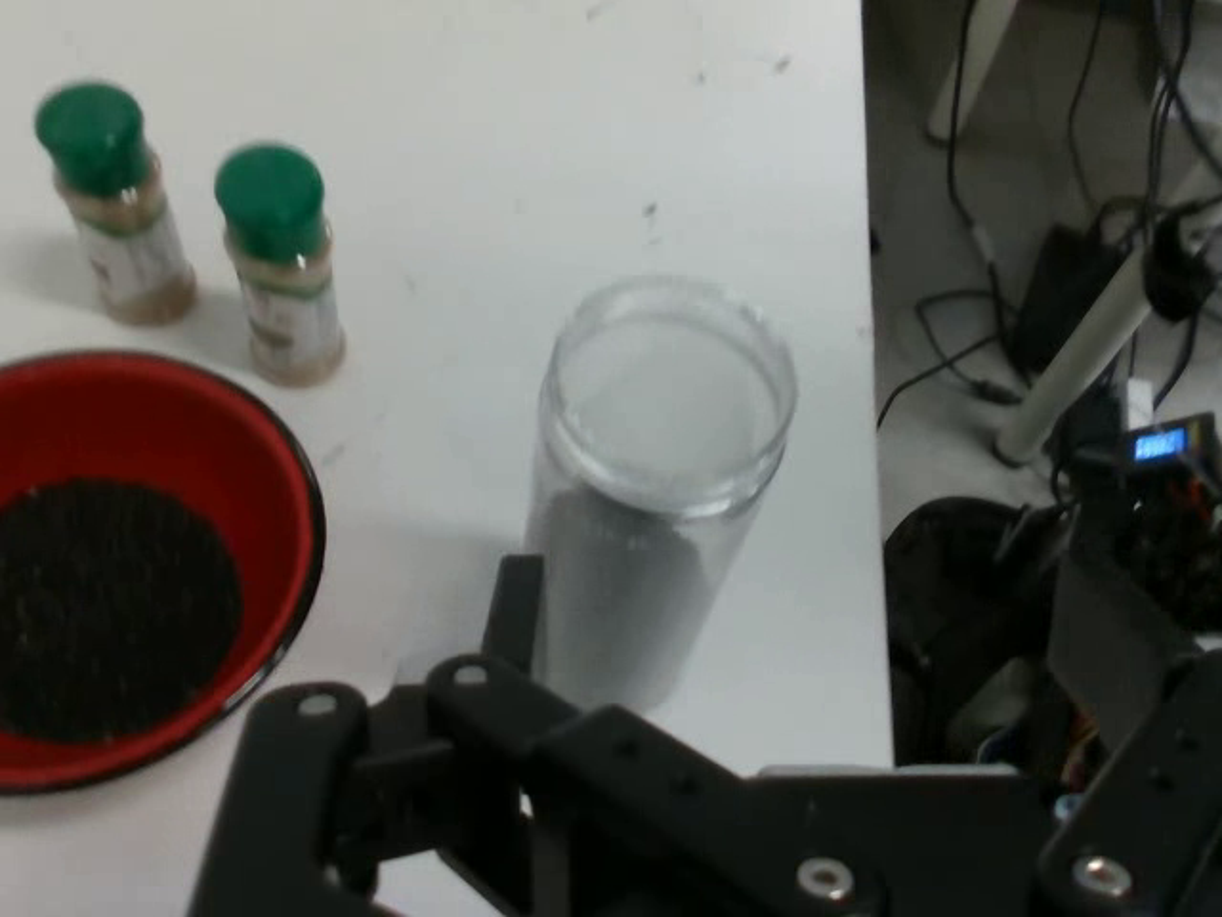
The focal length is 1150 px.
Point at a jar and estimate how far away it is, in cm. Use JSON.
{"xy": [659, 480], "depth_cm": 27.2}
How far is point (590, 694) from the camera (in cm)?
39.3
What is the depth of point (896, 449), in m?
1.138
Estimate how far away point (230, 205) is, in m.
0.393
